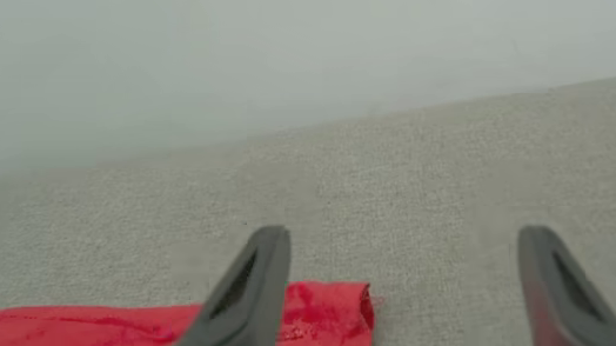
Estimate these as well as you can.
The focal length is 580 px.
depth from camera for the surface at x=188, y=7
22.5 inches
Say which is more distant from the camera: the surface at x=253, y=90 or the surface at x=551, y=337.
the surface at x=253, y=90
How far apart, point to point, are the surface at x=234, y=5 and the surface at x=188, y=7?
1.7 inches
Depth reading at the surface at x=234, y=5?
22.3 inches
